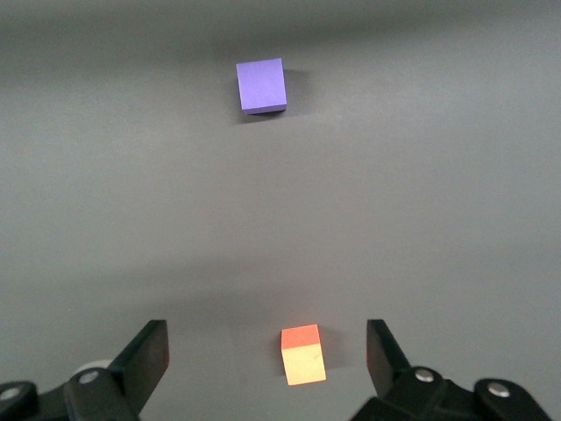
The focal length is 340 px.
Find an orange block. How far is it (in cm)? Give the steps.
Position in the image: (301, 346)
Opposite edges: (283, 358), (321, 351)
Size in pixels = sqrt((321 - 283)^2 + (358 - 351)^2) = 39 px
Physical size: about 5.9 cm
Distance = focal length * physical size / size in pixels = 340 * 5.9 / 39 = 51.4 cm
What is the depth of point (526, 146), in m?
0.520
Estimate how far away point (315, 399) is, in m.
0.596
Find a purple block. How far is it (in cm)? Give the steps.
Position in the image: (259, 78)
Opposite edges: (239, 89), (284, 83)
Size in pixels = sqrt((284 - 239)^2 + (89 - 83)^2) = 45 px
Physical size: about 6.2 cm
Distance = focal length * physical size / size in pixels = 340 * 6.2 / 45 = 46.8 cm
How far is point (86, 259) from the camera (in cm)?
55.7
